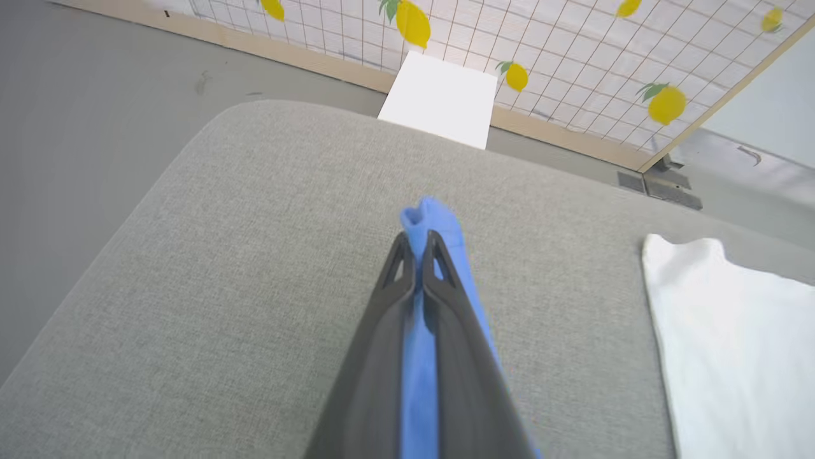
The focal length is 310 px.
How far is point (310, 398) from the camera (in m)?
0.19
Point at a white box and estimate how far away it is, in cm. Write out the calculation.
Position in the image: (439, 95)
Endpoints: (393, 84), (492, 113)
Size in the image = sqrt((492 - 393)^2 + (113 - 84)^2) = 103 px
Actual size: about 22.2 cm
Depth = focal length * actual size / size in the image = 310 * 22.2 / 103 = 66.8 cm
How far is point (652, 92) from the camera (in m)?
0.67
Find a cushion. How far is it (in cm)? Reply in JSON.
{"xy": [223, 255], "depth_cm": 23.2}
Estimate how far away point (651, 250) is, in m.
0.27
